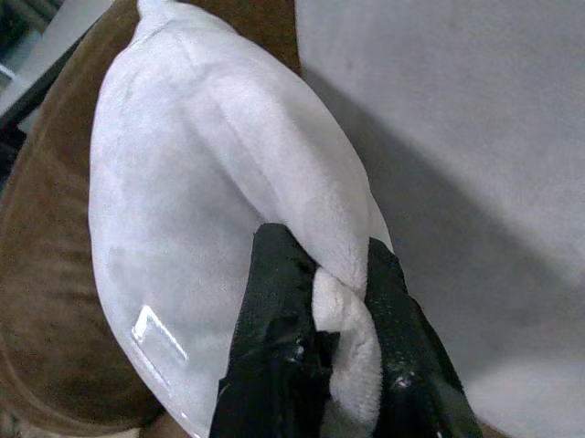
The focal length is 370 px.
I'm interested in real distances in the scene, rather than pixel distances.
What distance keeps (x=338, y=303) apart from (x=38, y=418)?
23.11 inches

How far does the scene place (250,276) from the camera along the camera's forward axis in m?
0.069

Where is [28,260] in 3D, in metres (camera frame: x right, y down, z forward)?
(-0.349, 0.058, 0.486)

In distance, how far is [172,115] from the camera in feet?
0.367

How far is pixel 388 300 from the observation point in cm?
6.3

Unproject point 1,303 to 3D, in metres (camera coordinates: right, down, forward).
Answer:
(-0.374, 0.111, 0.474)

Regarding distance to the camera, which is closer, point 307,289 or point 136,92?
point 307,289

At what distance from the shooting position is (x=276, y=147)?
8.1 centimetres

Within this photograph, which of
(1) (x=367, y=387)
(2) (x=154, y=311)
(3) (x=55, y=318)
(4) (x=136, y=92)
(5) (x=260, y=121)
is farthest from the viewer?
(3) (x=55, y=318)

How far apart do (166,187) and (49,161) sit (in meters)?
0.482

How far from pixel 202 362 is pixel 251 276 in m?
0.048

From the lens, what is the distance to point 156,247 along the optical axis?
0.108 meters

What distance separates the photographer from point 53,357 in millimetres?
484

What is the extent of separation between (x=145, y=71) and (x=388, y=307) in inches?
4.79

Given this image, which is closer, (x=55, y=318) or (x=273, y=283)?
(x=273, y=283)

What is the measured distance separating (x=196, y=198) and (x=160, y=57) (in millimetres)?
63

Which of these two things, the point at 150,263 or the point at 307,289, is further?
the point at 150,263

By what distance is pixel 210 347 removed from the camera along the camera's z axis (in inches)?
3.97

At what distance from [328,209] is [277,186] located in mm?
15

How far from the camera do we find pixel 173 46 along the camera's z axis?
13.1cm

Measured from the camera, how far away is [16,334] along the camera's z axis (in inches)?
18.61

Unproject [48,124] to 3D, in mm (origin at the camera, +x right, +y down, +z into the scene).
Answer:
(-322, -121, 485)

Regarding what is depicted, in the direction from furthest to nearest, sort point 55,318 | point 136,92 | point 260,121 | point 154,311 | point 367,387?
point 55,318 → point 136,92 → point 154,311 → point 260,121 → point 367,387
